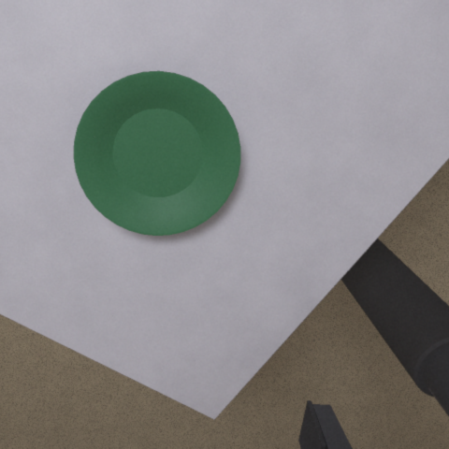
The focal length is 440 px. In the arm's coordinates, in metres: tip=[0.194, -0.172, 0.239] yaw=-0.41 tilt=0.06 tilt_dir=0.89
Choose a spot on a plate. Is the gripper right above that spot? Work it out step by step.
Plate: pixel (157, 152)
Going straight down, the gripper lands at: (160, 157)
Error right in the picture ~ -0.003 m
Error up in the picture ~ 0.004 m
Picture right, in the arm's axes = (cos(yaw), sin(yaw)) = (cos(-0.41), sin(-0.41)) = (0.917, -0.399)
Picture up, in the arm's axes = (-sin(yaw), cos(yaw)) = (0.399, 0.917)
Move = error right * picture right + error up * picture up = -0.003 * (0.917, -0.399) + 0.004 * (0.399, 0.917) = (-0.001, 0.005) m
Target = tip + move = (0.194, -0.172) + (-0.001, 0.005) = (0.193, -0.167) m
Distance to move = sqrt((-0.001)**2 + 0.005**2) = 0.005 m
Lined up (within 0.02 m)? 0.005 < 0.02, so yes
